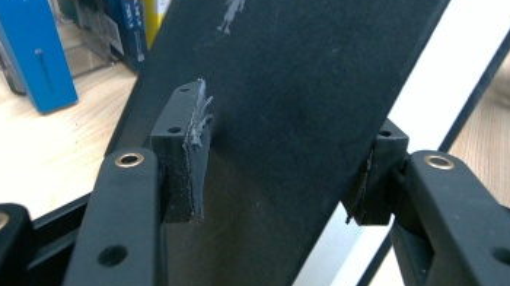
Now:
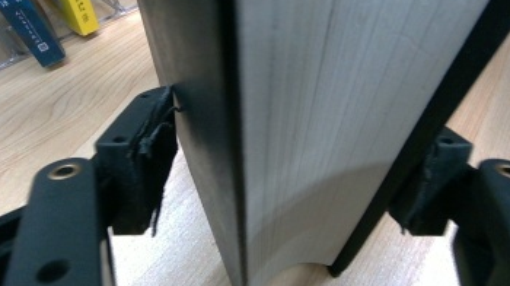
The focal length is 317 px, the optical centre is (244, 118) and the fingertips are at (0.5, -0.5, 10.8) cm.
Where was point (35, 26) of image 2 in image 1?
[142, 43]
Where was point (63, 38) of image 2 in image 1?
[148, 53]
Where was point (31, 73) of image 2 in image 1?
[122, 76]
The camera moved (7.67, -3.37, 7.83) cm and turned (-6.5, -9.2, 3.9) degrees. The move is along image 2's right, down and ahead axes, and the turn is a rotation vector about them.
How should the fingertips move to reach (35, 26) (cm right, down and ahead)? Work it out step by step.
In image 1: (142, 43)
Lens distortion: small
Without the rotation = (142, 43) rotated by (6.5, 9.2, -3.9) degrees = (188, 13)
Disparity in x = 188 - 35 = 153 px
Pixels from centre = 188 - 244 = -56 px
Depth = (focal length * move right - pixels from centre * move ahead) / disparity = (317 * 7.67 - (-56) * 7.83) / 153 = (2431.39 - (-438.48)) / 153 = 2869.87 / 153 = 18.8 cm
Right of the camera = (x - centre x) * depth / focal length = (35 - 244) * 18.8 / 317 = -12.4 cm
Down from the camera = (y - centre y) * depth / focal length = (26 - 118) * 18.8 / 317 = -5.5 cm
Offset = (right, down, depth) - fingertips = (-12.4, -5.5, 18.8) - (0.5, -0.5, 10.8) = (-12.9, -5.0, 8.0) cm
Between the fingers? no
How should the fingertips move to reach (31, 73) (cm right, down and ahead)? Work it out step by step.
In image 1: (122, 76)
Lens distortion: small
Without the rotation = (122, 76) rotated by (6.5, 9.2, -3.9) degrees = (172, 48)
Disparity in x = 172 - 31 = 141 px
Pixels from centre = 172 - 244 = -72 px
Depth = (focal length * move right - pixels from centre * move ahead) / disparity = (317 * 7.67 - (-72) * 7.83) / 141 = (2431.39 - (-563.76)) / 141 = 2995.15 / 141 = 21.2 cm
Right of the camera ~ -14.4 cm
Down from the camera ~ -3.0 cm
Offset = (right, down, depth) - fingertips = (-14.4, -3.0, 21.2) - (0.5, -0.5, 10.8) = (-14.9, -2.5, 10.4) cm
Between the fingers? no
